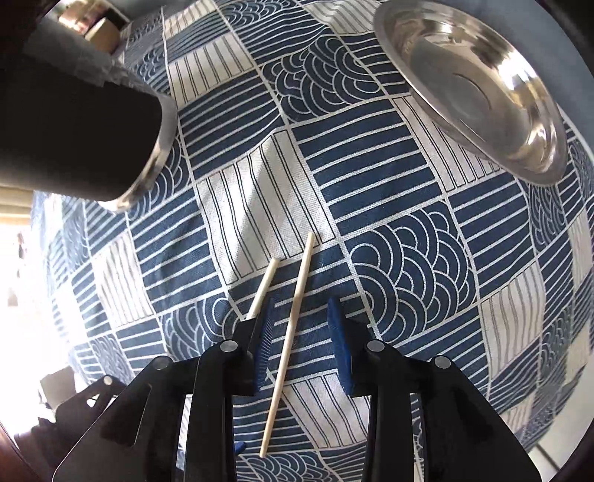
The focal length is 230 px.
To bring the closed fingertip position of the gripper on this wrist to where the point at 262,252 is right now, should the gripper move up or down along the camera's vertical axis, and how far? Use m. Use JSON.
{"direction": "up", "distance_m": 0.033}

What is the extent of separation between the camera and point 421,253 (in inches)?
4.71

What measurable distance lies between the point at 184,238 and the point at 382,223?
0.411 ft

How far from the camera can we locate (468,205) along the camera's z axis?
115 mm

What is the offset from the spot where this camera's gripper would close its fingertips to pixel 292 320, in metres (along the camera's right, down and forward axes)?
(-0.004, 0.007, 0.001)

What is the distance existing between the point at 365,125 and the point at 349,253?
0.080 metres

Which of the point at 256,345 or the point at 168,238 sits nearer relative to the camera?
the point at 256,345

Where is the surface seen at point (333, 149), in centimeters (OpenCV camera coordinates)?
(2.2, -5.8, 12.7)

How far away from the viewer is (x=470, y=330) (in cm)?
11.3

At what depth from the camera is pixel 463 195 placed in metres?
0.115

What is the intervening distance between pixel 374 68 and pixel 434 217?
115mm

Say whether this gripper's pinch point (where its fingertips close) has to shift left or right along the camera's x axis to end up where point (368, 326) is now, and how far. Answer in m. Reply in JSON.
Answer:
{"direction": "right", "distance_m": 0.041}

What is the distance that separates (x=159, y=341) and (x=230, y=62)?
0.234 m

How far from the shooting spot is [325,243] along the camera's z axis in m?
0.128

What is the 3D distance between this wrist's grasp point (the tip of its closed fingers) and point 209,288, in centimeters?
5.9

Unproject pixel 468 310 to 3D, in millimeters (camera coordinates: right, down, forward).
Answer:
(112, 42, 114)

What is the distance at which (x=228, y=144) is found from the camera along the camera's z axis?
137mm

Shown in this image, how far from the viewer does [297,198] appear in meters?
0.130

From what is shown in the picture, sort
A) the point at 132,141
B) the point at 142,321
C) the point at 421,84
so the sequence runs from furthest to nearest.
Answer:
1. the point at 142,321
2. the point at 132,141
3. the point at 421,84

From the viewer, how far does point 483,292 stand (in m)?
0.112

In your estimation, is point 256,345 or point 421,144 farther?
point 421,144

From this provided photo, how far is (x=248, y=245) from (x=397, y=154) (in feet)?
0.346

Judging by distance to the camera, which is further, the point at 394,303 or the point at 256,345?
the point at 394,303

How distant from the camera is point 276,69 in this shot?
132 millimetres

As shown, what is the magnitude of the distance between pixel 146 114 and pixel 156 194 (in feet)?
0.205

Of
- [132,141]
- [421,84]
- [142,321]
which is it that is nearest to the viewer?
[421,84]

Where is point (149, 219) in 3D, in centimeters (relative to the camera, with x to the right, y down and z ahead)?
(-11.2, -2.0, 14.7)
